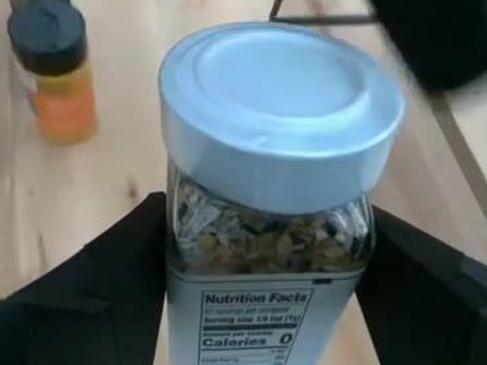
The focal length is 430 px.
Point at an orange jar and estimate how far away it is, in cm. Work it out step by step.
Pixel: (47, 25)
Edges: (19, 75), (88, 66)
Span in the image = √((88 − 19)² + (75 − 66)²) = 70 px
Actual span ≈ 4.3 cm
Depth = focal length × actual span ÷ span in the image = 430 × 4.3 ÷ 70 = 26.4 cm
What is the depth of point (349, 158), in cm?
6.7
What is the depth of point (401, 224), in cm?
8.9
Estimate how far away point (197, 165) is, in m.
0.071
